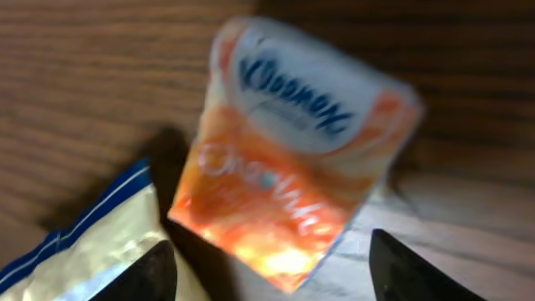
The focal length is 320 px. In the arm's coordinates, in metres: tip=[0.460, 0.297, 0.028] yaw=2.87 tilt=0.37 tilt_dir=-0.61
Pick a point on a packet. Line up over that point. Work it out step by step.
Packet: pixel (74, 270)
Going straight down, the gripper lands at: (266, 258)
Offset right in the image ≈ -0.084 m
Offset up in the image ≈ -0.026 m
Image right, in the arm's axes = (cos(yaw), sin(yaw)) = (cos(2.87), sin(2.87)) = (-0.963, 0.268)
Image up, in the arm's axes = (-sin(yaw), cos(yaw)) = (-0.268, -0.963)
Move = offset right × image right + offset up × image up = -0.084 × (-0.963, 0.268) + (-0.026) × (-0.268, -0.963) = (0.088, 0.003) m
Target = tip + move = (0.460, 0.297) + (0.088, 0.003) = (0.548, 0.300) m
Length of the move = √(0.088² + 0.003²) = 0.088 m
Already lined up (within 0.02 m)? 0.088 ≥ 0.02, so no
